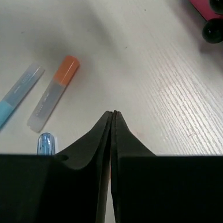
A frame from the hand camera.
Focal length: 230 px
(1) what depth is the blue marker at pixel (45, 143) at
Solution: Looks like 0.308 m.
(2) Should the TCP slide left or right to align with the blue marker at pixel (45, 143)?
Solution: From what I can see, left.
